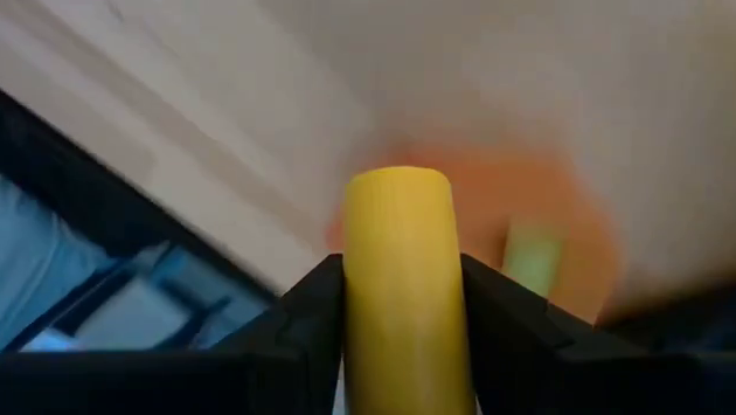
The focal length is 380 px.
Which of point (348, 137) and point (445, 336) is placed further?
point (348, 137)

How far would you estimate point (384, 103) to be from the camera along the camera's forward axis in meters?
0.209

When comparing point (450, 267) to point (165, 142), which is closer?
point (450, 267)

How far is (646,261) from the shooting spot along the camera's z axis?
226 millimetres

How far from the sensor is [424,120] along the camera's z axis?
0.209 m

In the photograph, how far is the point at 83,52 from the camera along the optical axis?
9.56 inches

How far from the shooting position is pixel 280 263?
0.325 metres

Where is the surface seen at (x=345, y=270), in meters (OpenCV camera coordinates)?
(-0.005, 0.015, 0.090)

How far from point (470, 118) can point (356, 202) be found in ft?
0.429

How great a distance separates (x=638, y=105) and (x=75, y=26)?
321 mm

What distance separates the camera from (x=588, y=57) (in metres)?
0.169

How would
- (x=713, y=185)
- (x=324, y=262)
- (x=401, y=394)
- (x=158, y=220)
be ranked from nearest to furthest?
(x=401, y=394) → (x=324, y=262) → (x=713, y=185) → (x=158, y=220)

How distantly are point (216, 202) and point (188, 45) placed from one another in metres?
0.123

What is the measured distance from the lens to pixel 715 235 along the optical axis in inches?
8.04

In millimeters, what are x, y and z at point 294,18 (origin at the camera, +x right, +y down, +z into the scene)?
(-37, -97, 193)

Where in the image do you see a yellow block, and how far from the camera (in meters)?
(401, 277), 0.081 meters

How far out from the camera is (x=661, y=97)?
17.1 centimetres

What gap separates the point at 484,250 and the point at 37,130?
34.6 centimetres
